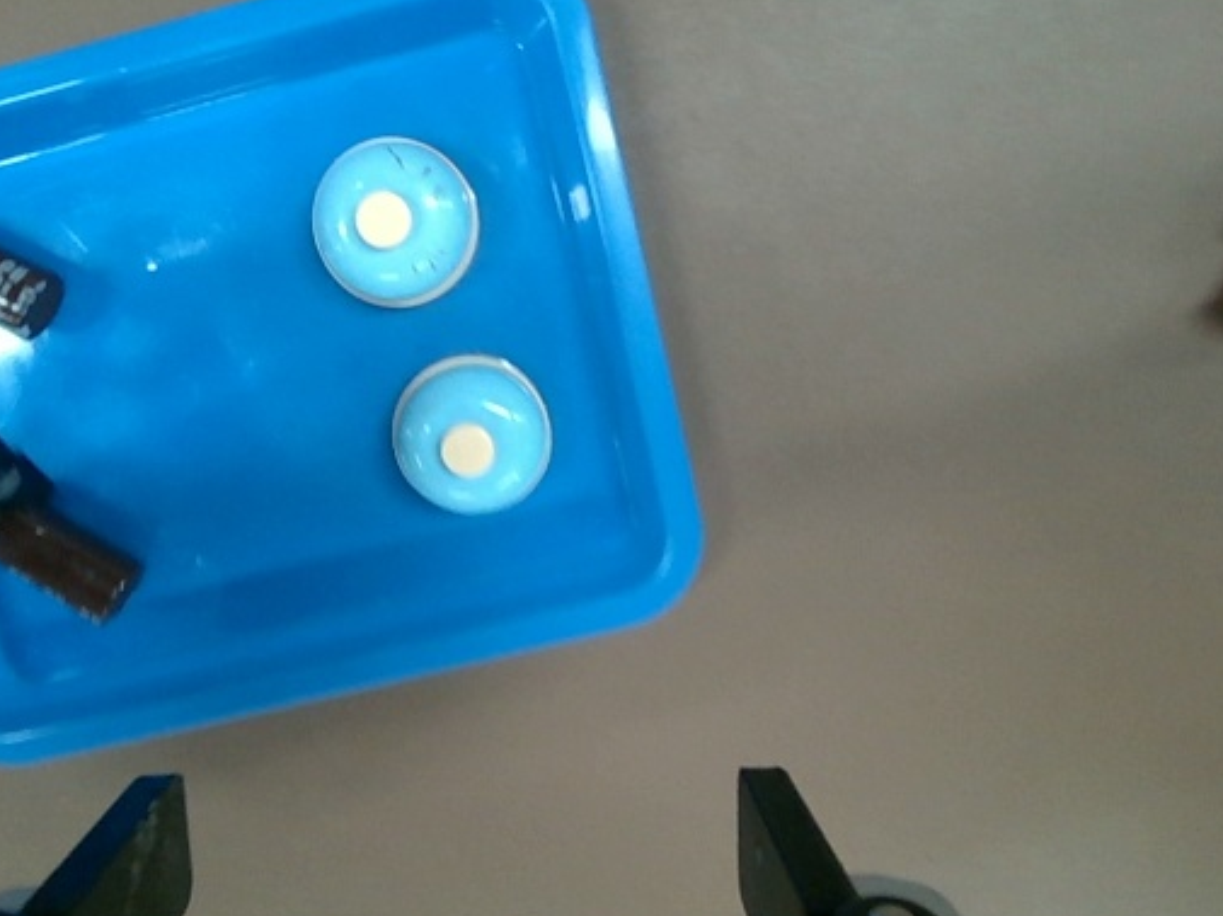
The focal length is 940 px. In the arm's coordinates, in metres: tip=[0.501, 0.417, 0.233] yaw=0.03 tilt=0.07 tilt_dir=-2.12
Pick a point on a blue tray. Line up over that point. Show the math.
Blue tray: at (204, 401)
Spot straight below the gripper: (510, 509)
Error right in the picture ≈ -0.127 m
Error up in the picture ≈ 0.041 m
Picture right, in the arm's axes = (cos(yaw), sin(yaw)) = (cos(0.03), sin(0.03)) = (1.000, 0.030)
Picture up, in the arm's axes = (-sin(yaw), cos(yaw)) = (-0.030, 1.000)
Move = error right × picture right + error up × picture up = -0.127 × (1.000, 0.030) + 0.041 × (-0.030, 1.000) = (-0.128, 0.037) m
Target = tip + move = (0.501, 0.417) + (-0.128, 0.037) = (0.373, 0.454) m
Length of the move = √((-0.128)² + 0.037²) = 0.133 m
Lined up already (within 0.02 m)? 0.133 ≥ 0.02, so no
